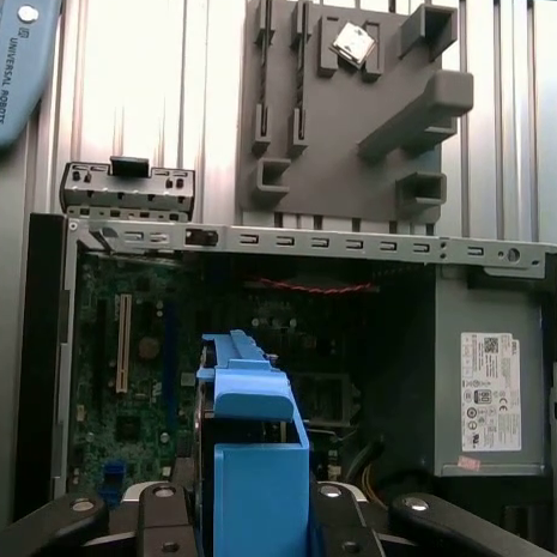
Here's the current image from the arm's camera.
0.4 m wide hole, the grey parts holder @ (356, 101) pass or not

Yes.

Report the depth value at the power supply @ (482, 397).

0.311 m.

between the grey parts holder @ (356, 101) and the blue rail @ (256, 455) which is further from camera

The grey parts holder.

